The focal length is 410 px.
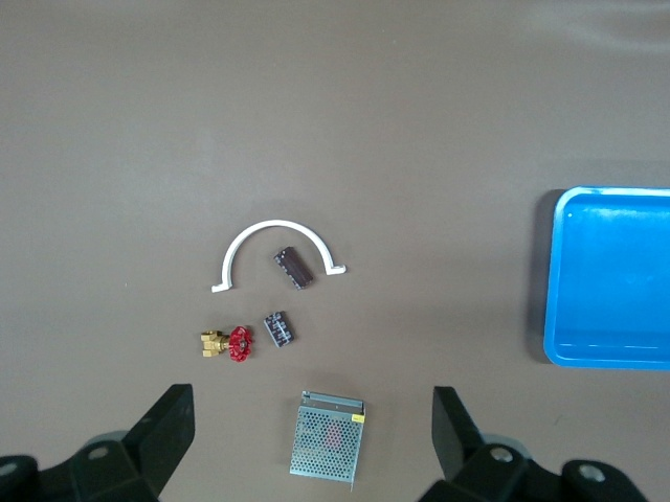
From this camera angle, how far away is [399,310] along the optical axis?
2.035 feet

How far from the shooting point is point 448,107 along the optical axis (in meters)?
0.590

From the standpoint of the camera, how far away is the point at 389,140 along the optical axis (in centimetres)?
59.6

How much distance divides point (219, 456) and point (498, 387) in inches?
18.04

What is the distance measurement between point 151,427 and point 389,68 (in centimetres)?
58.2

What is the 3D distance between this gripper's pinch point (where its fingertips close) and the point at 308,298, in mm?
459

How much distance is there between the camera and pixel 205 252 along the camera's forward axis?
618mm

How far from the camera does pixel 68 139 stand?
60.5 cm

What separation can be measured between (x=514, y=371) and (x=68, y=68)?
81.4 cm

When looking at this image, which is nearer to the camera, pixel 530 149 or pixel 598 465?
pixel 598 465

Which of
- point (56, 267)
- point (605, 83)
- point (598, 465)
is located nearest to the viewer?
point (598, 465)

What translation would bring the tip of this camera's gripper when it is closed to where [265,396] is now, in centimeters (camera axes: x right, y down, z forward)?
(-10.5, 16.1, 47.4)

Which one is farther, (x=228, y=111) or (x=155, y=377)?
(x=155, y=377)

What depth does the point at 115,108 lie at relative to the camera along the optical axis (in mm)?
599

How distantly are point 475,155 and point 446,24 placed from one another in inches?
7.52

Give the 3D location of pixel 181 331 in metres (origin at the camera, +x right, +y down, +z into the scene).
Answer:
(-0.245, 0.118, 0.631)

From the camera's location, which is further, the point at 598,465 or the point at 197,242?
the point at 197,242

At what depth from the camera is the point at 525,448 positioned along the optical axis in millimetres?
637

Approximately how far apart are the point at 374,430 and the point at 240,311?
0.928 ft

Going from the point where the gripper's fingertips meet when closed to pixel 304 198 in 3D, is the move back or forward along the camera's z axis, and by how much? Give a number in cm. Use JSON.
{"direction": "forward", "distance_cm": 44.2}

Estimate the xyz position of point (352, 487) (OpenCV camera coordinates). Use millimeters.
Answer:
(22, 375, 650)

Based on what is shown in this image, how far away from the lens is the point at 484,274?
2.009 ft

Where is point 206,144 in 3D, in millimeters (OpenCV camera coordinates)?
(-196, -165, 602)

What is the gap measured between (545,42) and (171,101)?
552 millimetres

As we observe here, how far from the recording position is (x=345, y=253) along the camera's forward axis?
0.613 meters

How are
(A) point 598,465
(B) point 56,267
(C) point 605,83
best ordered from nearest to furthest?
(A) point 598,465, (C) point 605,83, (B) point 56,267

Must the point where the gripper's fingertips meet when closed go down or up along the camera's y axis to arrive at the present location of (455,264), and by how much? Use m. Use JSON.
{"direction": "up", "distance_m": 0.049}
